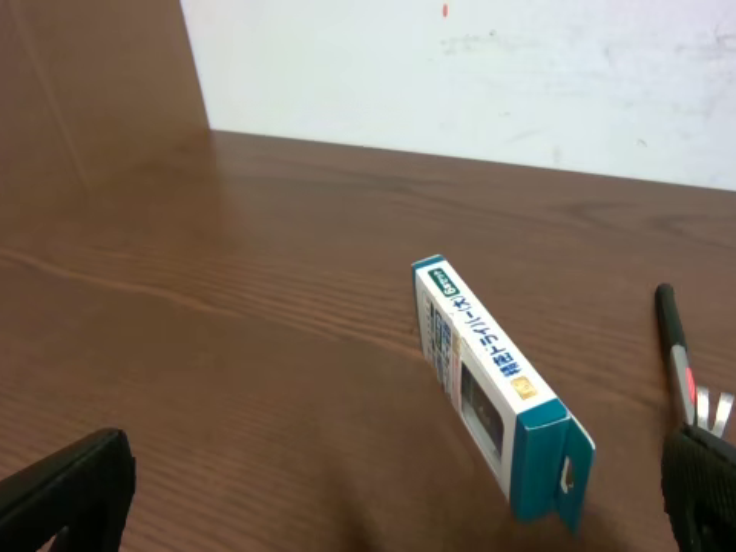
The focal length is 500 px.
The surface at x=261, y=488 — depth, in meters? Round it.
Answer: approx. 0.27m
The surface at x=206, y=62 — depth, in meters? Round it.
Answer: approx. 0.70m
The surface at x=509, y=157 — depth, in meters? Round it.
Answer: approx. 0.60m
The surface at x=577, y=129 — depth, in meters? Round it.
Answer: approx. 0.55m
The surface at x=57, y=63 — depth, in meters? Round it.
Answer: approx. 0.54m
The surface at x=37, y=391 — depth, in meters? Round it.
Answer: approx. 0.34m
